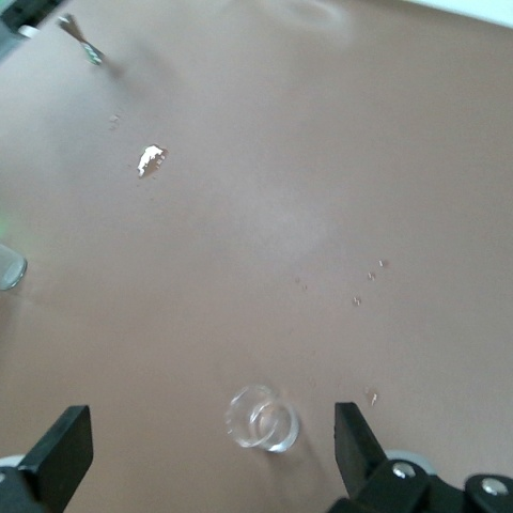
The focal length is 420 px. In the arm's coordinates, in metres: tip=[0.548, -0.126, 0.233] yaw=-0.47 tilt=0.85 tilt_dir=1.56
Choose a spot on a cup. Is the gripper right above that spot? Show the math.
Cup: pixel (262, 421)
Where the gripper would land: (363, 479)
Gap right in the picture ≈ -0.089 m
Gap up in the picture ≈ 0.058 m
Picture right, in the arm's axes = (cos(yaw), sin(yaw)) = (cos(-0.47), sin(-0.47)) = (0.892, -0.453)
Picture up, in the arm's axes = (-sin(yaw), cos(yaw)) = (0.453, 0.892)
Move = gap right × picture right + gap up × picture up = -0.089 × (0.892, -0.453) + 0.058 × (0.453, 0.892) = (-0.053, 0.092) m
New position = tip + move = (0.548, -0.126) + (-0.053, 0.092) = (0.495, -0.034) m
Length of the move = √((-0.053)² + 0.092²) = 0.106 m
Lined up (within 0.02 m)? 0.106 ≥ 0.02, so no
